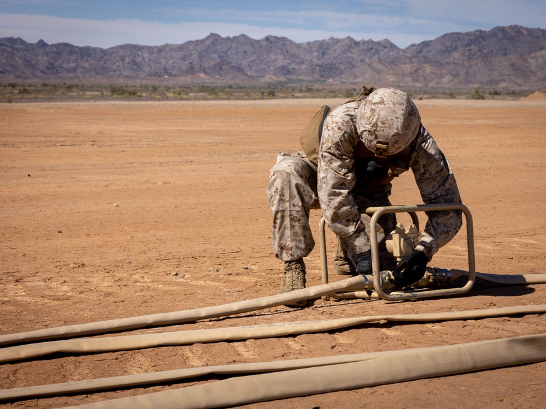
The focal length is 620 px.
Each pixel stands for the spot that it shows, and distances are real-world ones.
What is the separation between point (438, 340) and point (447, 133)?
16.1 m

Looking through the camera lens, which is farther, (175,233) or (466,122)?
(466,122)

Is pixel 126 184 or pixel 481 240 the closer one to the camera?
pixel 481 240

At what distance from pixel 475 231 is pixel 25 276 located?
4.95 m

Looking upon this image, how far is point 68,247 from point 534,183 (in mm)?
8042

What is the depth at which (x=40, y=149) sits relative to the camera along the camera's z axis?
581 inches

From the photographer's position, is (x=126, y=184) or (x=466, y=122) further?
(x=466, y=122)

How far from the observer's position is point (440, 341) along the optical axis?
3757mm

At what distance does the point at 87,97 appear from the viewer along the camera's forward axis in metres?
43.0

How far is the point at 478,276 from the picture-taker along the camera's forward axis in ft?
16.3

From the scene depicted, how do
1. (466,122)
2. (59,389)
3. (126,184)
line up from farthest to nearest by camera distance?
(466,122), (126,184), (59,389)

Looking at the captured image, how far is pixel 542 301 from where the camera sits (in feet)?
15.0

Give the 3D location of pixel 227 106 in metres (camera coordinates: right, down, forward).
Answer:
(-2.35, -5.09, 31.98)

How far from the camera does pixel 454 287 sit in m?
4.99

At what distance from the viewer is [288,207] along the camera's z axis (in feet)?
15.6

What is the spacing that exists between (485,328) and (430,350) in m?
0.81

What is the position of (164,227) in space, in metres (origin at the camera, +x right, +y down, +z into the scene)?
(-1.33, 0.29, 7.60)

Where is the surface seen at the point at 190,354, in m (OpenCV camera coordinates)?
(-0.48, 0.87, 3.60)

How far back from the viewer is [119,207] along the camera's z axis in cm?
884

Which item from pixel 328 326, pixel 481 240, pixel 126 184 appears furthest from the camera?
pixel 126 184

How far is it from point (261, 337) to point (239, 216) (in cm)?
449

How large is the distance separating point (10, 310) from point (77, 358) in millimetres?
1329

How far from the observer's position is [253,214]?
8.35 m
